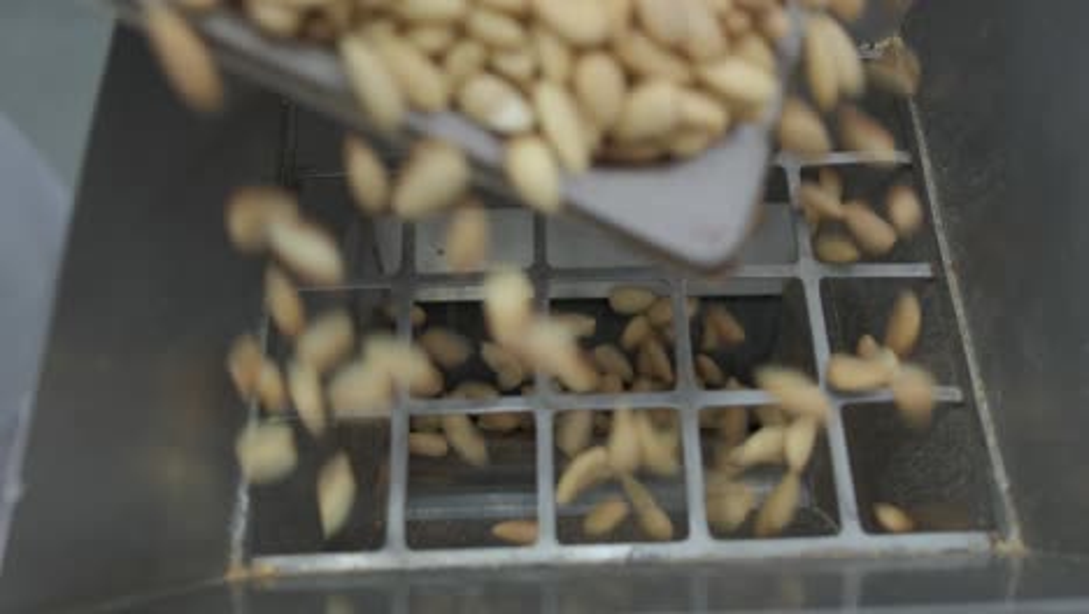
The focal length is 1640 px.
### distance the metal grate at (687, 401) and the grid bar at (638, 554)
Report lengths in centimetres. Format: JSON
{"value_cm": 4.4}

### Is the grid bar at (638, 554) less than 60 cm away from where the picture was taken? Format: JSON
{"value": true}

### The almond at (820, 66) is how far from the camera in centimetres? Format: JSON
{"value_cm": 39.6}

### The metal grate — depth in centimetres? Format: JSON
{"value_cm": 43.6}

### How far is the spot at pixel (971, 226) from where the picture was taken in centimetres? Format: JSON
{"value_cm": 45.2}

### Hey, which is nearer the camera, the spot at pixel (603, 56) or the spot at pixel (371, 433)? Format: JSON
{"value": "spot at pixel (603, 56)"}

### Checking: how far is the spot at pixel (143, 268) from the spot at pixel (971, 226) in centimetres? Format: JSON
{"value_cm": 22.3}

### Any idea how far the almond at (820, 66) is from the spot at pixel (371, 433) in centimetres? Format: JSON
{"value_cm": 17.1}

